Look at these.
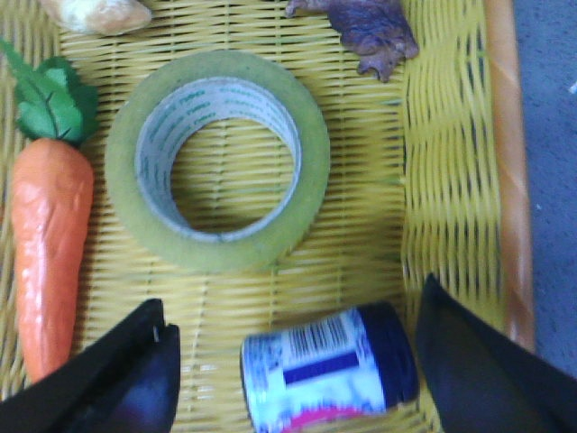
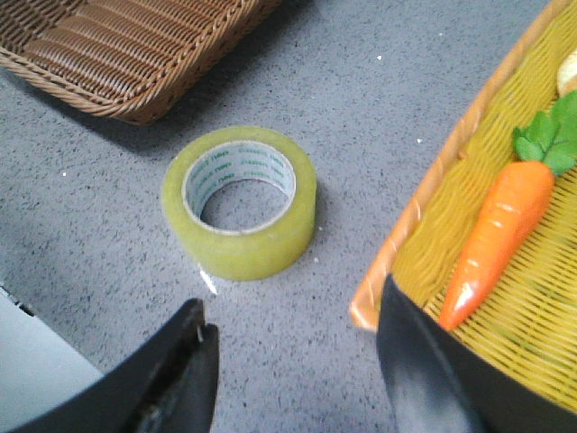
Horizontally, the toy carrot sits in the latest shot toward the right.
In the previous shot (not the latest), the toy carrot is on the left.
